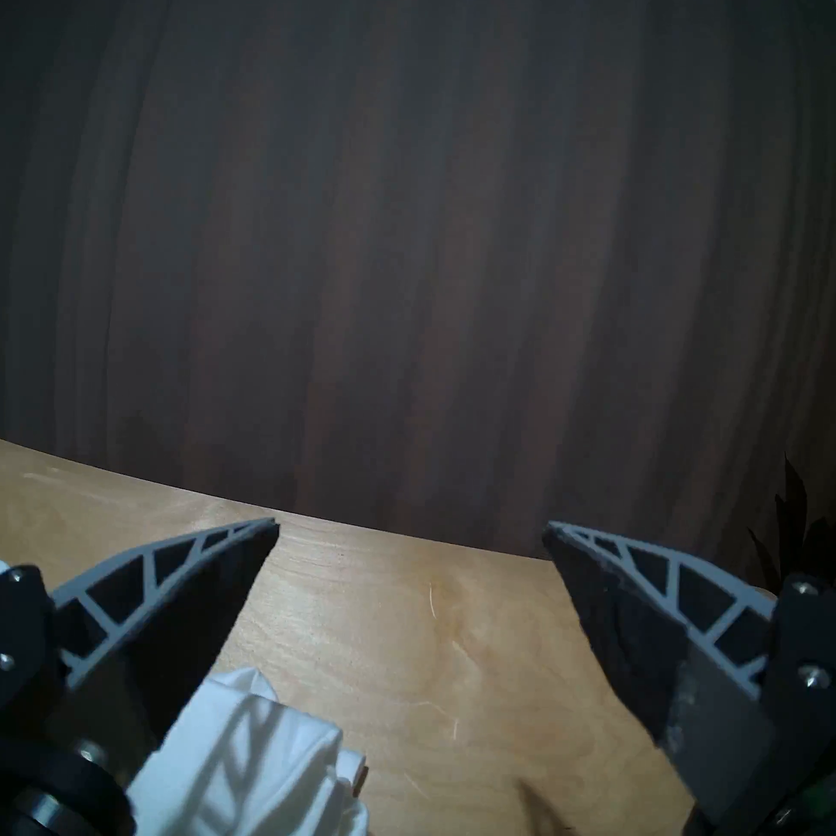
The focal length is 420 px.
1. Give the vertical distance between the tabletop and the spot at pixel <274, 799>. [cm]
7.6
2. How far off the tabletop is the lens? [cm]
19.7
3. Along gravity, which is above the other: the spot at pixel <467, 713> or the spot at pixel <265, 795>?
spot at pixel <265, 795>
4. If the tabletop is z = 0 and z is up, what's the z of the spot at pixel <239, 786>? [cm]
7.3
